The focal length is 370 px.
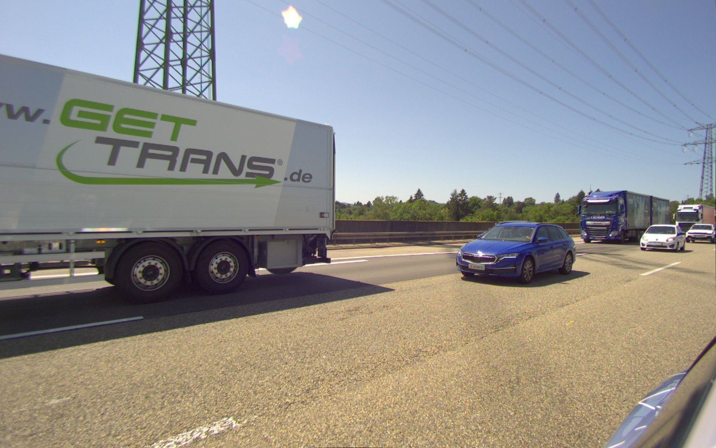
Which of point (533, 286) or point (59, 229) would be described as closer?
point (59, 229)

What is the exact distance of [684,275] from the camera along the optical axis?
1052cm

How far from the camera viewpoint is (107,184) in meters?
6.08

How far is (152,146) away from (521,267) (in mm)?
8130

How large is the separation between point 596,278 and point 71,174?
11642 millimetres

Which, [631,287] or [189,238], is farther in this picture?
[631,287]

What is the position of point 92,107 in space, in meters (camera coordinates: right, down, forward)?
(-4.11, -1.70, 5.83)

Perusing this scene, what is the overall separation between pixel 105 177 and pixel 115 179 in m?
0.13

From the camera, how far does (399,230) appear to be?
23661 millimetres

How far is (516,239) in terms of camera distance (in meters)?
9.96

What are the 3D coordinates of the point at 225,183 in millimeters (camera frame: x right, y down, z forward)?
(-2497, -679, 7251)

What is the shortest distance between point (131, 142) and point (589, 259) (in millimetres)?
15779

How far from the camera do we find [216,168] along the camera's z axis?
7.10 metres

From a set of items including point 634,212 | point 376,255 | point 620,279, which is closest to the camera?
point 620,279

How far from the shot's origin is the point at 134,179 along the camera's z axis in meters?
6.19

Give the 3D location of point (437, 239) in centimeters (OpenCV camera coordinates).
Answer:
(586, 129, 2584)

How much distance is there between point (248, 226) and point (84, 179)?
282 cm

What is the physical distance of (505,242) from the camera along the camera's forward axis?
929cm

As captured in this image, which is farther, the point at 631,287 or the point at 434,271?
the point at 434,271

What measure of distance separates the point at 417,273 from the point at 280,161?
16.0 ft

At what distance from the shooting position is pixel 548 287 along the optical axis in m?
8.43

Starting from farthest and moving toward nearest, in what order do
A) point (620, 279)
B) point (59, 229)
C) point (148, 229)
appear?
point (620, 279), point (148, 229), point (59, 229)

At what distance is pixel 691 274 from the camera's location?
35.0ft
